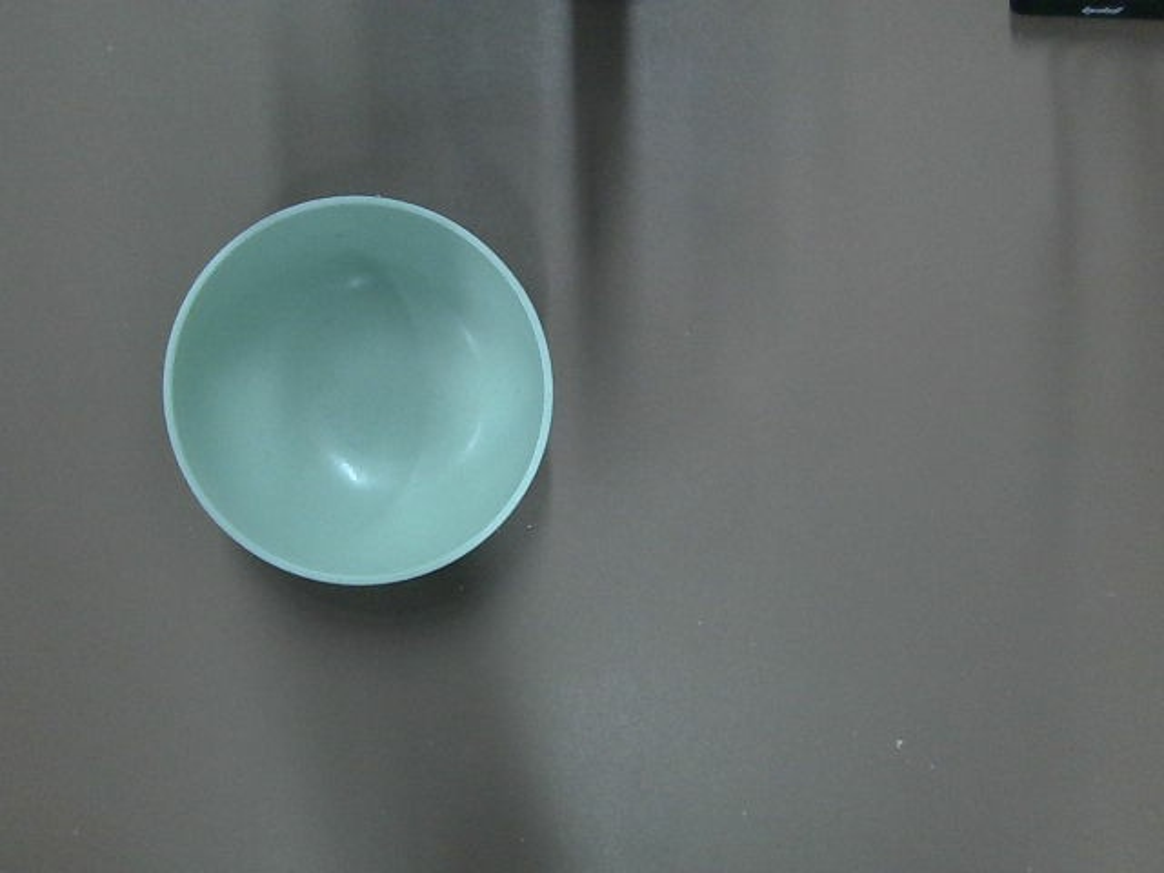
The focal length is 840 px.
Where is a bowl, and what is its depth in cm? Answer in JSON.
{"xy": [357, 382], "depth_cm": 34.7}
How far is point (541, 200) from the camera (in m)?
0.349
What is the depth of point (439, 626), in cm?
35.3
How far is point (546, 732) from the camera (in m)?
0.355
